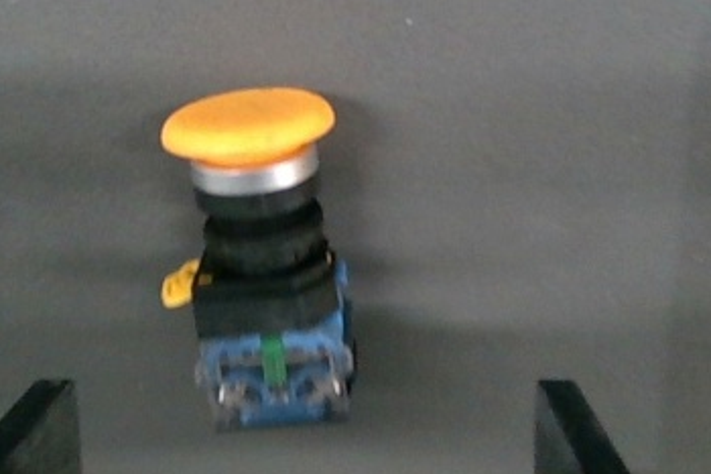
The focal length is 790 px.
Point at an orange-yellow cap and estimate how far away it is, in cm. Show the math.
Position in the image: (259, 127)
Edges: (161, 139), (334, 117)
Size in the image = √((334 - 161)² + (139 - 117)²) = 174 px
True size ≈ 3.9 cm
Depth = focal length × true size / size in the image = 790 × 3.9 / 174 = 17.7 cm
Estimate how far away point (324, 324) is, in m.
0.19
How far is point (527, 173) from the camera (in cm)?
20.1
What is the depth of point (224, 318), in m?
0.18
